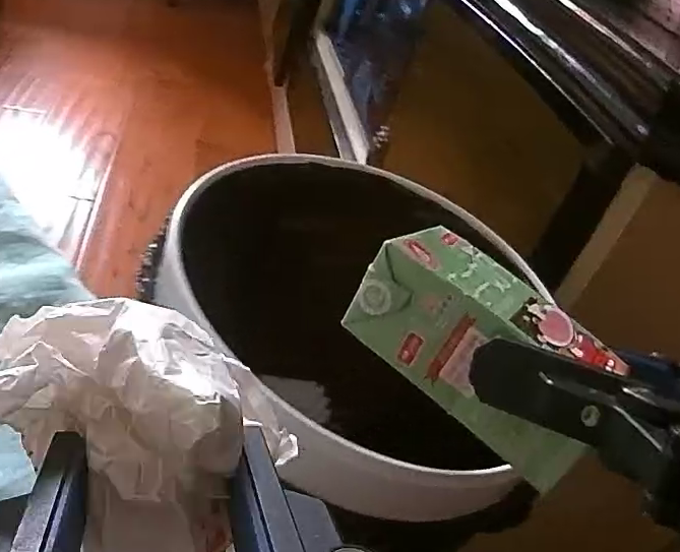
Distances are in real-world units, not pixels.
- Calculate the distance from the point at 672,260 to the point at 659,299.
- ~3.0 cm
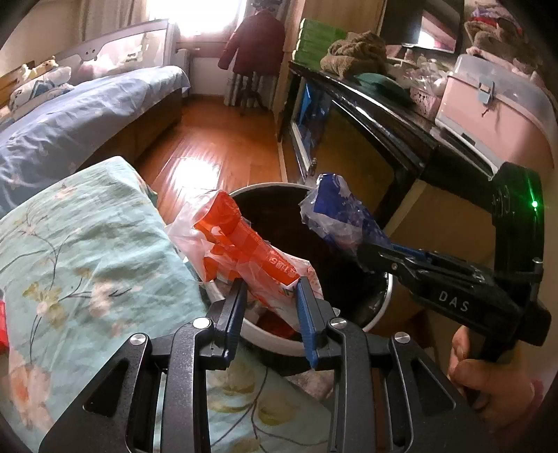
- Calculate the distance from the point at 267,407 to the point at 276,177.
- ~116.3 cm
